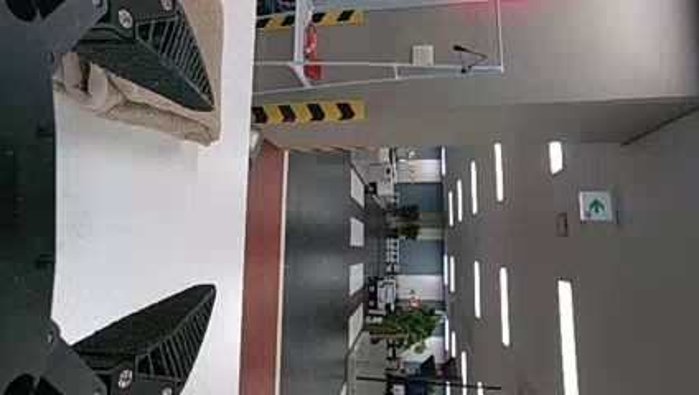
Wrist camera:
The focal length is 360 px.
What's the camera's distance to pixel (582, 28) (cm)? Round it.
roughly 204 centimetres
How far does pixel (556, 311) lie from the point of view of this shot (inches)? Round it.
roughly 154 inches
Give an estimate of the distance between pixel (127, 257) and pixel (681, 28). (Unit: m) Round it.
roughly 2.76 metres
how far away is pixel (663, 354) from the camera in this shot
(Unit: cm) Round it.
roughly 226 centimetres
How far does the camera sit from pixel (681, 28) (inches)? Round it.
roughly 77 inches
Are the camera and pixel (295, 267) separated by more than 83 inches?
yes
